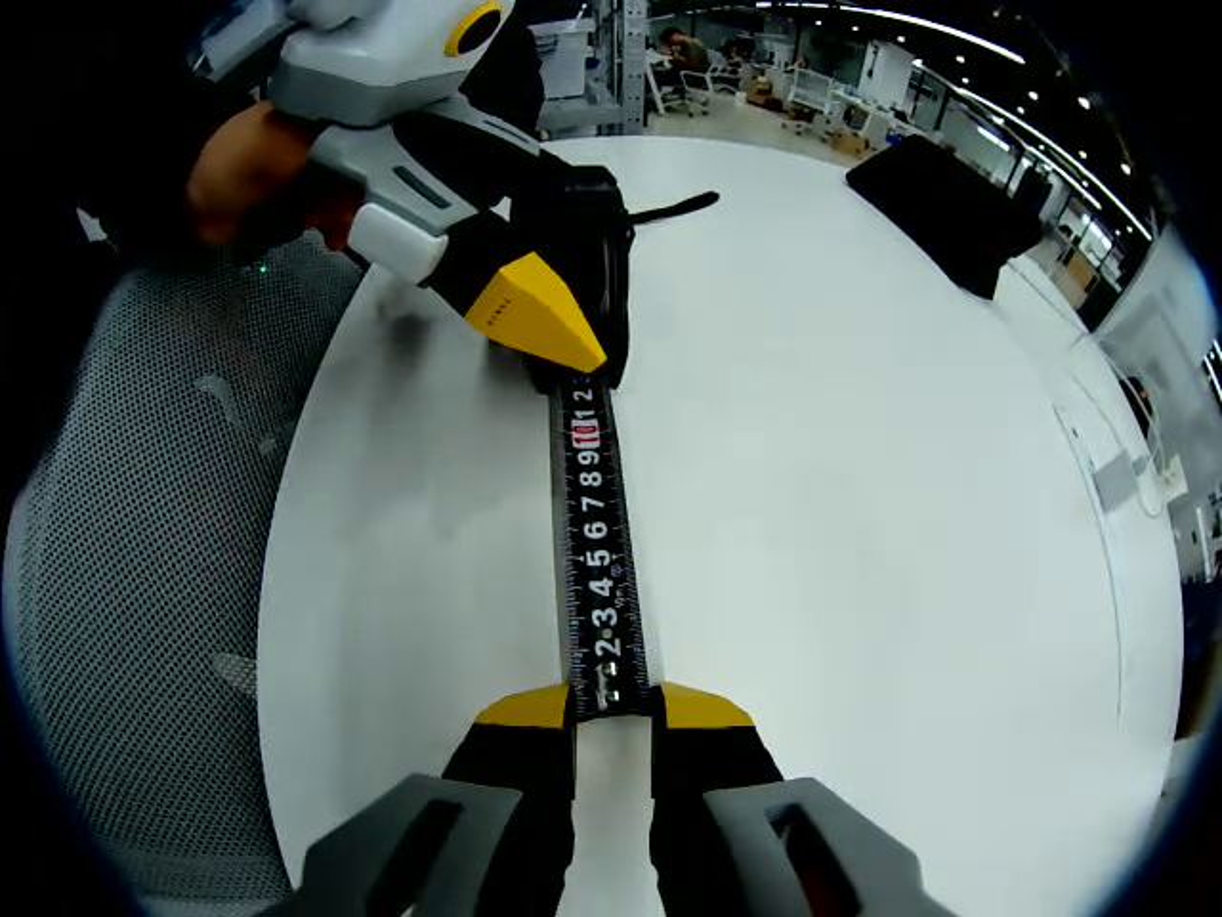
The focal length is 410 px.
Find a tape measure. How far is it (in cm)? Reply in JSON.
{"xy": [608, 677], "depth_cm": 10.6}
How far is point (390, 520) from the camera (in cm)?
15.0
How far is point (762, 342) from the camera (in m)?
0.188
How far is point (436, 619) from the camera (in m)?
0.133
